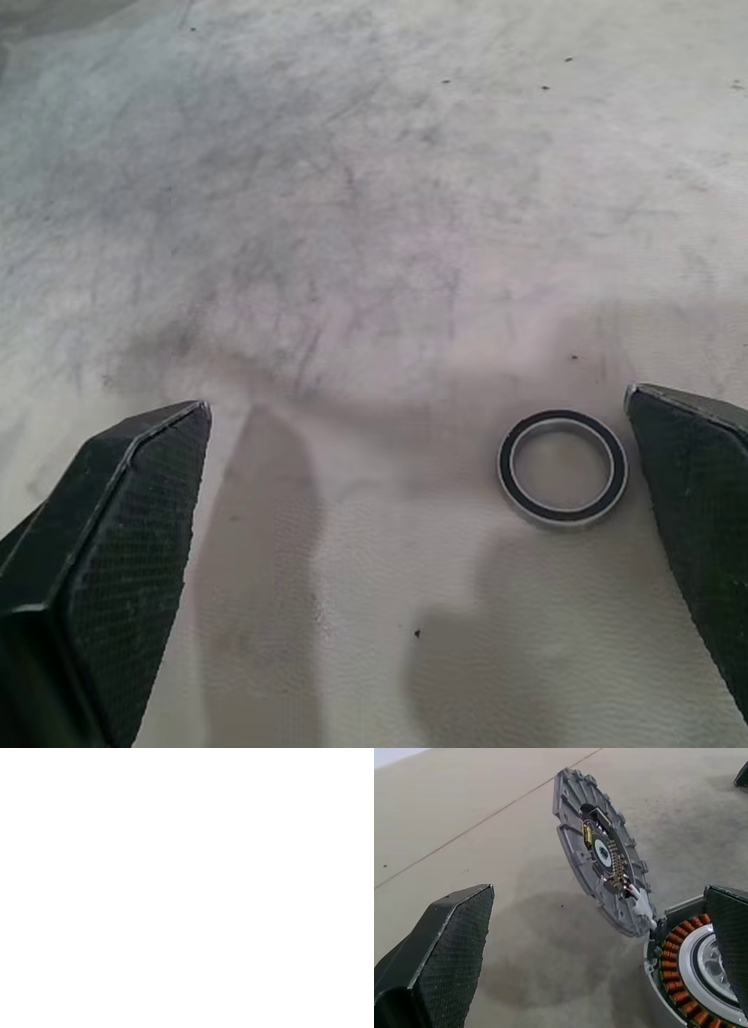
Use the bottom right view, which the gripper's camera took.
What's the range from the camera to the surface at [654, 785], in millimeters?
about 351 mm
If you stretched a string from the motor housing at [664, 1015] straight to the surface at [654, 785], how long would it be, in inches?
about 11.1 in
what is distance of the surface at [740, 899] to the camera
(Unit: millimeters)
about 81 mm
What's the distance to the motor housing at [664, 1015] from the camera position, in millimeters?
about 139 mm
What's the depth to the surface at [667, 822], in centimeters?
about 28.5 cm
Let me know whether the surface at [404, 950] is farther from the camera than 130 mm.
no
